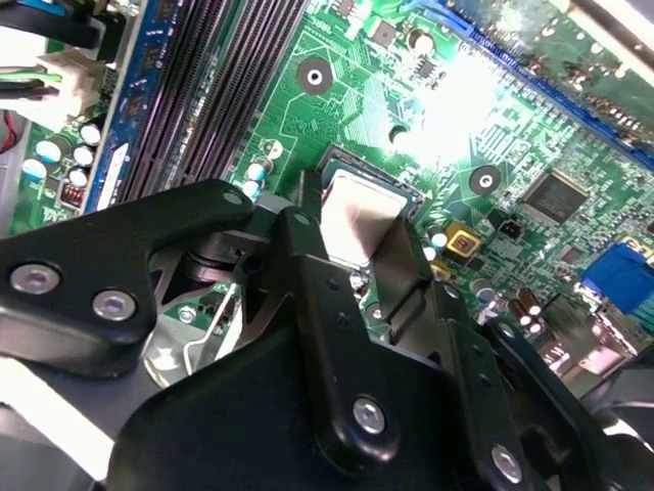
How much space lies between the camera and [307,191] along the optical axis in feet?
0.439

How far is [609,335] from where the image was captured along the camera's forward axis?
0.565 ft

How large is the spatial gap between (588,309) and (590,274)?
0.021 metres

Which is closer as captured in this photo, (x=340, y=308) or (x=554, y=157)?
(x=340, y=308)

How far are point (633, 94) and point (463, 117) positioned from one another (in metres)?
0.065

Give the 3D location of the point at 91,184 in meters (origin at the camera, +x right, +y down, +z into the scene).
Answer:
(-0.070, -0.017, 0.120)

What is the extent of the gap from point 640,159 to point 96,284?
0.174 meters

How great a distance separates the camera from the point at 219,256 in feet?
0.344

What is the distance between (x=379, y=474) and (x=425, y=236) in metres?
0.116

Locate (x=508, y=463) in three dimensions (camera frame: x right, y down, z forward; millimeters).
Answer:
(31, 38, 69)

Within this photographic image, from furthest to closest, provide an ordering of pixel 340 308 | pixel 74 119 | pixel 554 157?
1. pixel 554 157
2. pixel 74 119
3. pixel 340 308

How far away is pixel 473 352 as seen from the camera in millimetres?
95

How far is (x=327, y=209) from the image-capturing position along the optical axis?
0.149m

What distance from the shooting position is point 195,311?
18.6 centimetres

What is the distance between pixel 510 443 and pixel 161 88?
136 mm

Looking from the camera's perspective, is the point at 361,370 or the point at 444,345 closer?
the point at 361,370

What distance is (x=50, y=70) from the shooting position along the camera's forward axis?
4.42 inches

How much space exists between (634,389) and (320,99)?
0.143m

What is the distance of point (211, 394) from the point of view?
0.203ft

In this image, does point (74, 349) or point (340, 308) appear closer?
point (74, 349)

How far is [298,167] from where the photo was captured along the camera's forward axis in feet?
0.501

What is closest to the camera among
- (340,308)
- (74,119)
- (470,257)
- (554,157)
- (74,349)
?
(74,349)

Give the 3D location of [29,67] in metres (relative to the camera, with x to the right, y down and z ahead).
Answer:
(-0.081, -0.048, 0.110)
